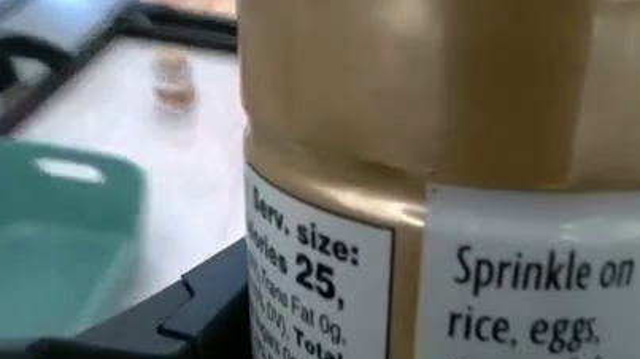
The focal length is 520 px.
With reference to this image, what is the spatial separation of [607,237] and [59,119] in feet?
1.955

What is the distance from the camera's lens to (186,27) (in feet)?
2.375

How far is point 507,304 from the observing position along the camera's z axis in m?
0.049

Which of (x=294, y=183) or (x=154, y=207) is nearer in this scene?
(x=294, y=183)

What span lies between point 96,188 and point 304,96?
15.69 inches

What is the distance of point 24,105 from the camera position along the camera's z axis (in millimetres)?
558

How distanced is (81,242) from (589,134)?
446mm

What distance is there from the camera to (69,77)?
612 mm

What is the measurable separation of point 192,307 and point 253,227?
0.044ft

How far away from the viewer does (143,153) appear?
0.530 metres

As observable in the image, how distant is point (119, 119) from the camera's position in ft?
1.858

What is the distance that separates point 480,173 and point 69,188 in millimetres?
426

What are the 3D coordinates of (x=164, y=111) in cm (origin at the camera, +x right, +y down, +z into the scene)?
(-16.8, -7.5, 58.4)

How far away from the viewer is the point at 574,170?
0.045 meters

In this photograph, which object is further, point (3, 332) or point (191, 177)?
point (191, 177)

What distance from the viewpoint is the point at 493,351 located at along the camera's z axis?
0.167 ft

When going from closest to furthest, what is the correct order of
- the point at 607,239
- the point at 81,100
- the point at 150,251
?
the point at 607,239 → the point at 150,251 → the point at 81,100

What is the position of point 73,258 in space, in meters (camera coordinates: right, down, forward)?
(-0.186, 0.059, 0.423)

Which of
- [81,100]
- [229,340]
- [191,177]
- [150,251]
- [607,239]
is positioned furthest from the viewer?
[81,100]

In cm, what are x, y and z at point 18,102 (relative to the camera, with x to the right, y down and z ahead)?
(-30.3, -7.9, 55.7)

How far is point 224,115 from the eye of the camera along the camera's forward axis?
1.924 feet

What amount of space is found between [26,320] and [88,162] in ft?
0.375

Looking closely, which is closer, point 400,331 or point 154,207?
point 400,331
